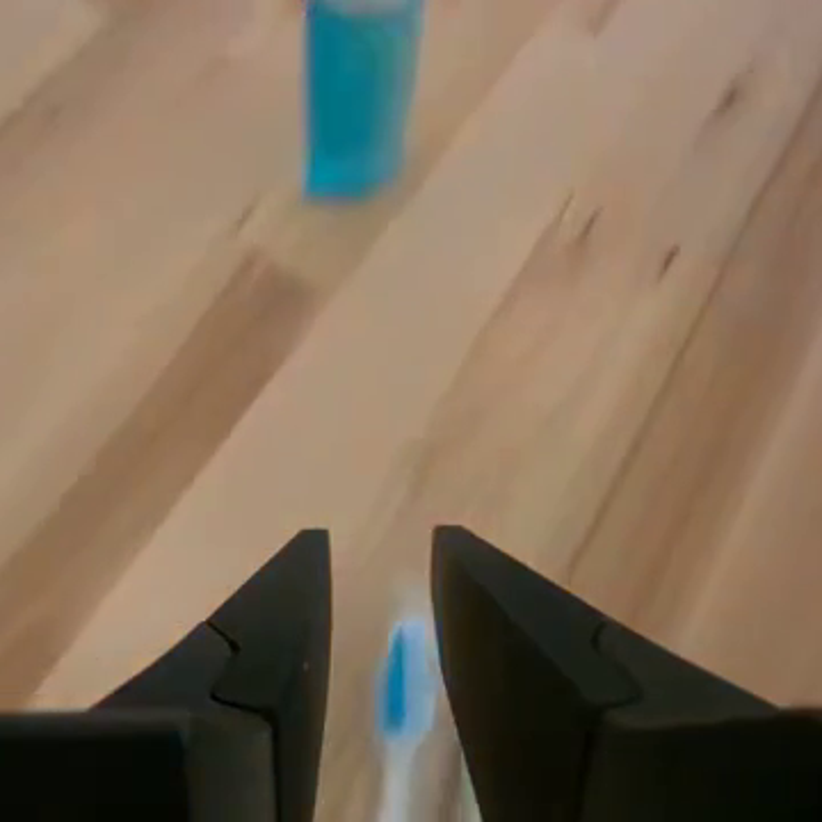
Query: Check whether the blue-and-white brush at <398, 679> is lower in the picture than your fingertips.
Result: yes
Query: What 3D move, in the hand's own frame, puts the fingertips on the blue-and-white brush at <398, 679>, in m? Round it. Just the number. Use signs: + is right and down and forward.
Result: (0.01, 0.07, 0.06)
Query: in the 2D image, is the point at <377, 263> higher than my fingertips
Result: yes
